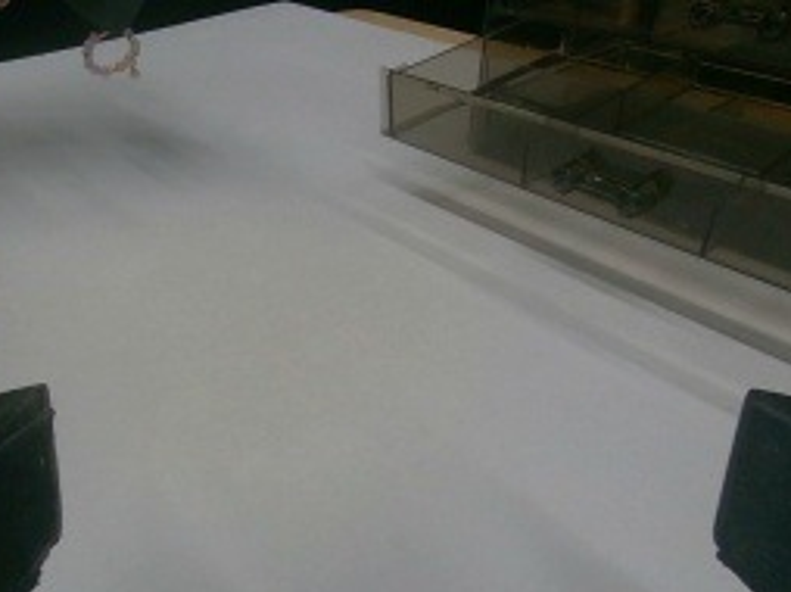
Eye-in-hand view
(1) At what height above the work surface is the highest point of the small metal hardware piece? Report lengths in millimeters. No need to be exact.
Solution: 51 millimetres
